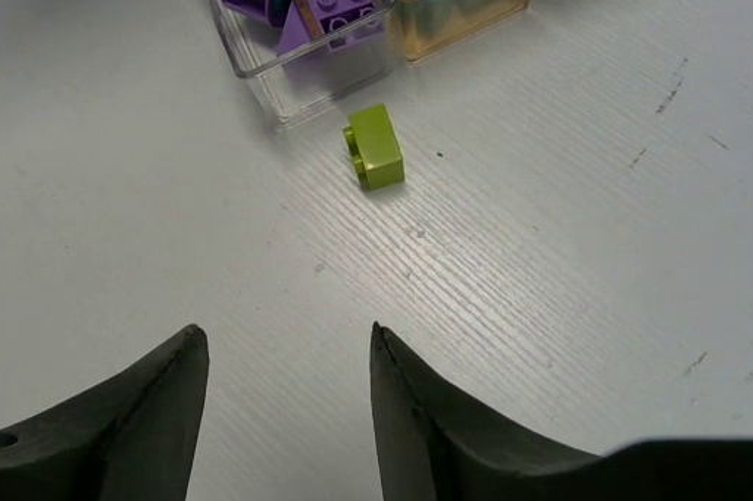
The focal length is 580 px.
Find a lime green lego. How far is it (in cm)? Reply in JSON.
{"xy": [368, 135], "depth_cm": 28.6}
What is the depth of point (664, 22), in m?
0.299
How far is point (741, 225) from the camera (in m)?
0.276
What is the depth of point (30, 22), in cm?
37.1
